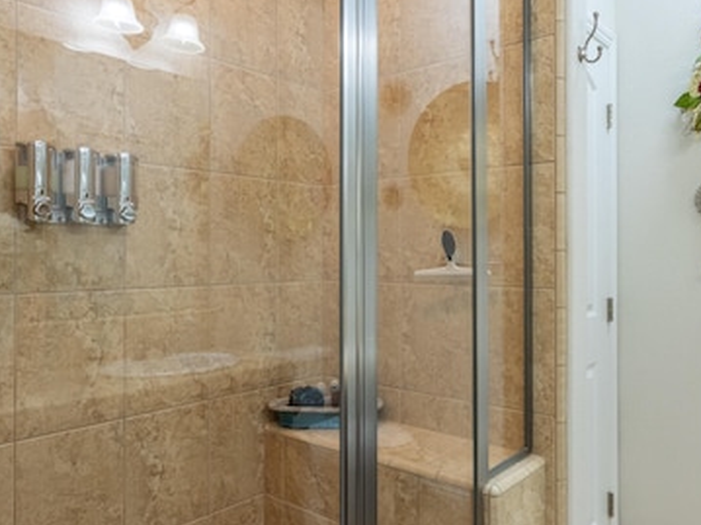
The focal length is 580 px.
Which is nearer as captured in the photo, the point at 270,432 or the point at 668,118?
the point at 270,432

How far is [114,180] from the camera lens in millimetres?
1516

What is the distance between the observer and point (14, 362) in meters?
1.38

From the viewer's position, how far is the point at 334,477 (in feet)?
4.36

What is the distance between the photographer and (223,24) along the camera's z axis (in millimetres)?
1647

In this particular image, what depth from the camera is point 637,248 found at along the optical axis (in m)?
2.06

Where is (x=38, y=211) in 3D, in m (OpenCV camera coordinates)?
(-0.73, -0.12, 1.40)

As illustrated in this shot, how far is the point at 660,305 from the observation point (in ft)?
6.61

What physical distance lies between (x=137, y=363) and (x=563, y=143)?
4.10ft

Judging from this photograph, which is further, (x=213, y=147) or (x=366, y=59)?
(x=213, y=147)

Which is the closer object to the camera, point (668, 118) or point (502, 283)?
point (502, 283)

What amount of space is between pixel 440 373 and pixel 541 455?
38cm

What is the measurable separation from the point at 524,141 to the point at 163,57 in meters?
0.99

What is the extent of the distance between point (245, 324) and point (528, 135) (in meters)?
0.94

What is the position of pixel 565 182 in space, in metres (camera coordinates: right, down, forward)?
(0.56, -0.21, 1.47)

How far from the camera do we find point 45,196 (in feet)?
4.63

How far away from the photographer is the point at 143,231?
157 centimetres

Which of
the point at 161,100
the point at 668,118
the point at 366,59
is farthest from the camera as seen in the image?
the point at 668,118

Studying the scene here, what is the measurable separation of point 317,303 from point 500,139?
0.63 m

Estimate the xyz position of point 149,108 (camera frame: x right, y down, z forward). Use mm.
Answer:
(-527, -407, 1563)

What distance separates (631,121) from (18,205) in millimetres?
1959

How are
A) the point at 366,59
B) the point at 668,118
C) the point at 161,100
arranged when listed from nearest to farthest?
the point at 366,59 < the point at 161,100 < the point at 668,118

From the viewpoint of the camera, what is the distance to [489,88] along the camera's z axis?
4.72 feet
